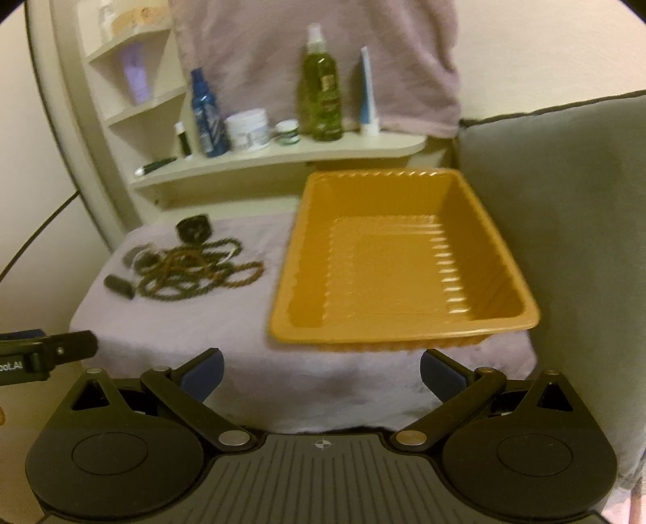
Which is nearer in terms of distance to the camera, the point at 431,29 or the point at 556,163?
the point at 556,163

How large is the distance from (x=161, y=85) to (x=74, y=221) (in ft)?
1.156

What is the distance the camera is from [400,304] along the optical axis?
0.990 ft

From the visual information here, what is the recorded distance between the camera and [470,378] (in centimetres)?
8.6

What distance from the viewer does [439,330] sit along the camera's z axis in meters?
0.204

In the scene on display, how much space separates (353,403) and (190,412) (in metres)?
0.249

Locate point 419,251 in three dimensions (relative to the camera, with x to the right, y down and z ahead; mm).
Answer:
(116, -31, 355)

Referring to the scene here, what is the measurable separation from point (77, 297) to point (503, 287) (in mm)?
759

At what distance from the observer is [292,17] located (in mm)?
303

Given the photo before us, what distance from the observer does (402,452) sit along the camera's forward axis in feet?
0.170

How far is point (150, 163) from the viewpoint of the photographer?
448 mm

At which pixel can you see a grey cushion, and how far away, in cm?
(565,225), 20.8 cm

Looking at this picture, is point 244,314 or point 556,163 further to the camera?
point 244,314

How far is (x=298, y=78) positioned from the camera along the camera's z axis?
37.4 centimetres

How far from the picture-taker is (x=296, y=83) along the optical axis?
0.379m

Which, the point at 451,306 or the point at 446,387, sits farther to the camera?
the point at 451,306

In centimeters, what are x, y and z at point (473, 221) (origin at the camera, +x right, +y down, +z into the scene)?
(16.5, -6.1, 30.2)

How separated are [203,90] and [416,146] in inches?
12.53

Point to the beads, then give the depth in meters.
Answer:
(194, 267), 0.371 meters
